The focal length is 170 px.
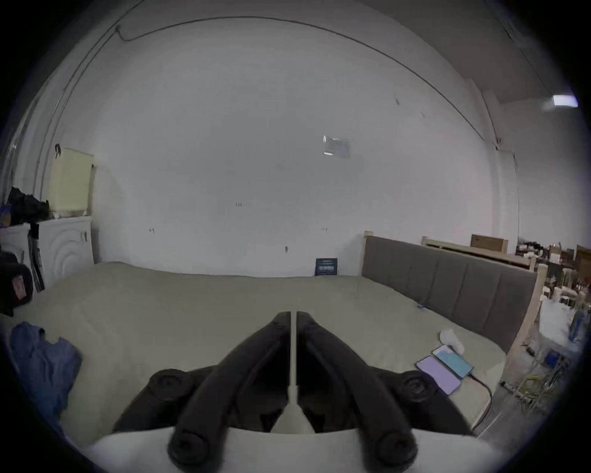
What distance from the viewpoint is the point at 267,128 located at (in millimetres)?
1082

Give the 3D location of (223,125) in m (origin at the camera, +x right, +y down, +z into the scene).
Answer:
(-0.510, -0.786, 1.006)

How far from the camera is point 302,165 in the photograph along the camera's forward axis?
1.168 meters

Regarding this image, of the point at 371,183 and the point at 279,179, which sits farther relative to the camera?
the point at 371,183

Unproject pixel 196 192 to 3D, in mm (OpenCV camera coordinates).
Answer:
(-657, -292, 1024)

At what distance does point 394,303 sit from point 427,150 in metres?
1.761

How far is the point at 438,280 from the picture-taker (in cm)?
60.8

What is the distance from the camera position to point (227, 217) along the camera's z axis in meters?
1.089

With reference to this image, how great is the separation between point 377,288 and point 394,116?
5.383ft

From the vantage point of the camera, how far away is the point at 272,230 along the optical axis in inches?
45.94

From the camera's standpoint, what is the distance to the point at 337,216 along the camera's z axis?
126.6 cm

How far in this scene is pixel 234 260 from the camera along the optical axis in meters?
1.122

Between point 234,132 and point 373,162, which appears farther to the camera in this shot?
point 373,162

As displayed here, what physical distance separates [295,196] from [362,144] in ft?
2.444

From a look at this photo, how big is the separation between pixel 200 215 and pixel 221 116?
0.732 m

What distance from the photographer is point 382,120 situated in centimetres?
127.8

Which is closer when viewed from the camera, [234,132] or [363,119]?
[234,132]

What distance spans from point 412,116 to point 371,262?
171.1 centimetres

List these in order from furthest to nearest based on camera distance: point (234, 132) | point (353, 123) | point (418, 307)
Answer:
point (353, 123) > point (234, 132) > point (418, 307)

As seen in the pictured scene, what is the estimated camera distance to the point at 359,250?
1.336 metres

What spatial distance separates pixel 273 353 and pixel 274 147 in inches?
49.05

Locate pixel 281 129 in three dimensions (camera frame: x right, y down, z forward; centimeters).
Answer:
(-10.2, -77.2, 110.4)

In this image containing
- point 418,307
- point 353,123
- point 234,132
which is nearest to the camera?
point 418,307
